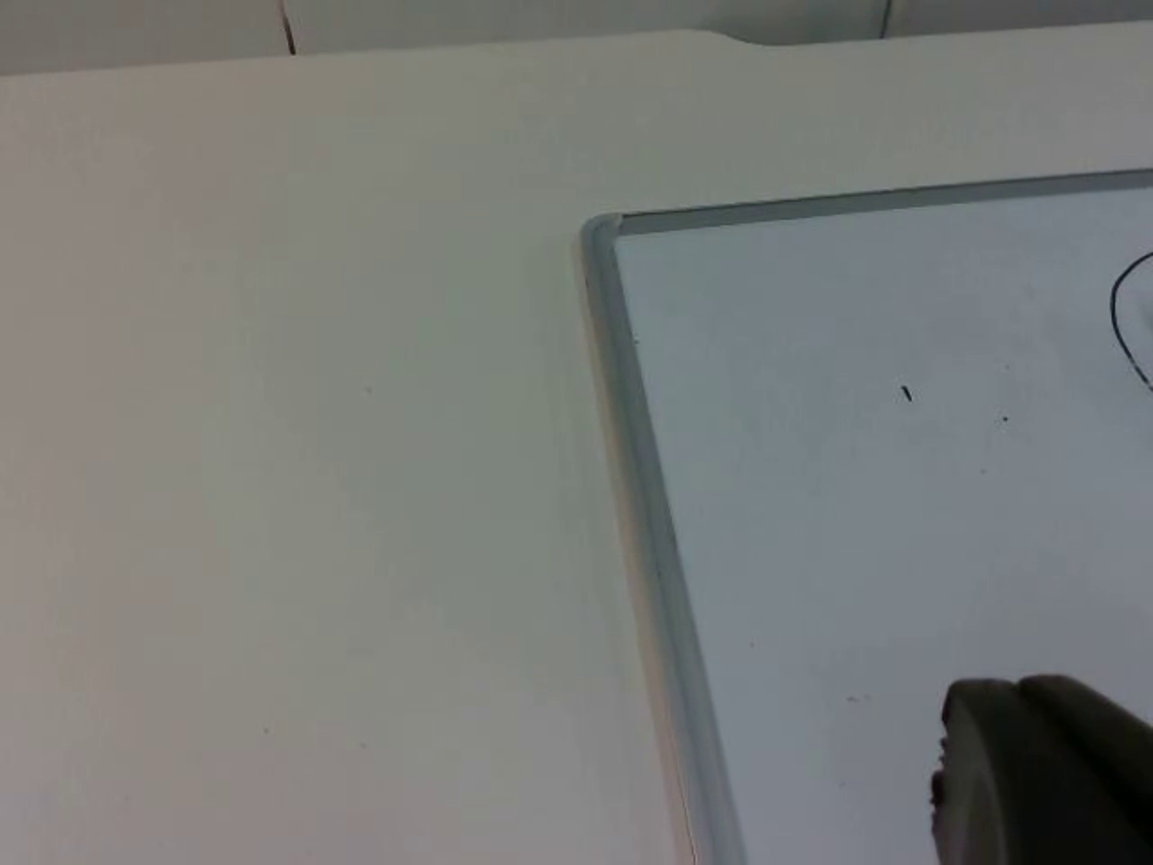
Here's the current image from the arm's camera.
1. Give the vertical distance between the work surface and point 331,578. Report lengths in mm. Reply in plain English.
Relative to the work surface, the height of point 331,578 is 0 mm.
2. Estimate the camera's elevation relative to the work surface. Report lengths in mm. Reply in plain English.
The lens's height over the work surface is 378 mm.
